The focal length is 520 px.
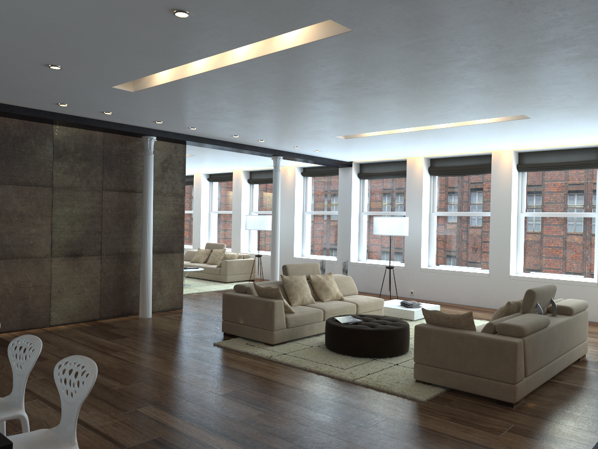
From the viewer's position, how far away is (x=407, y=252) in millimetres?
11127

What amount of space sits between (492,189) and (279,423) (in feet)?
24.1

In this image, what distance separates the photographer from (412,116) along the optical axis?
22.2 feet

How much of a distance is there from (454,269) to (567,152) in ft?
10.2

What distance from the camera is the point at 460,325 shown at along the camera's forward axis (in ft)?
16.3

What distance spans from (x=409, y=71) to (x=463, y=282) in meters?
6.47

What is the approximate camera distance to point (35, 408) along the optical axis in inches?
168

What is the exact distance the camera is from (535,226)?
31.8ft

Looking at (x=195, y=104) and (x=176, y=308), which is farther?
(x=176, y=308)

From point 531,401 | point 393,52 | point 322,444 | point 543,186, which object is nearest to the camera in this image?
point 322,444

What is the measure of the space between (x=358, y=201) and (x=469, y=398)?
7841 millimetres

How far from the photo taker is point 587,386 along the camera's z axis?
522 cm

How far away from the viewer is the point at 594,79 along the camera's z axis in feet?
16.1

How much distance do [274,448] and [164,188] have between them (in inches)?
236

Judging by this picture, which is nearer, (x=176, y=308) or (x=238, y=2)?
(x=238, y=2)

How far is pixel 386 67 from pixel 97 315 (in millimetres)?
5826

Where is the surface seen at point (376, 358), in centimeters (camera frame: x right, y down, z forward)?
(91, 156, 606)

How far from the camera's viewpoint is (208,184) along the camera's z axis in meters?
16.1

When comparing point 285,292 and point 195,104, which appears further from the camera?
point 285,292

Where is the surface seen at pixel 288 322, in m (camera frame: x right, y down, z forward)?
(-0.13, 1.26, 6.68)

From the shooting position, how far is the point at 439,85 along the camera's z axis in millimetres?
5235

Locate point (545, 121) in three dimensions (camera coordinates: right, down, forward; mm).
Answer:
(3282, -1371, 6890)

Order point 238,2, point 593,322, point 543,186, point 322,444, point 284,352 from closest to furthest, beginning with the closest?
1. point 238,2
2. point 322,444
3. point 284,352
4. point 593,322
5. point 543,186
